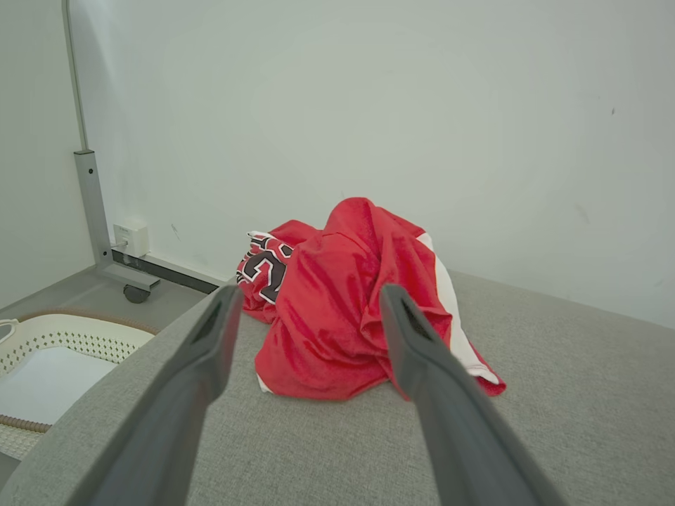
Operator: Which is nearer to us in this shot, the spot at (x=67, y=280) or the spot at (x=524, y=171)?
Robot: the spot at (x=524, y=171)
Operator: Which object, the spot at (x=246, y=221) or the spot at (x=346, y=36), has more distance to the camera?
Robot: the spot at (x=246, y=221)
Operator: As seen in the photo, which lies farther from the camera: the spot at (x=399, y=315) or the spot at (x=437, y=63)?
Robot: the spot at (x=437, y=63)
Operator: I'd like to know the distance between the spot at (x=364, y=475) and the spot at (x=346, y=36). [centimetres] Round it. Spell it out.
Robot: sixty-eight centimetres
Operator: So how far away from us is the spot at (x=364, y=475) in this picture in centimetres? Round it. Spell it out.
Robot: twenty-one centimetres
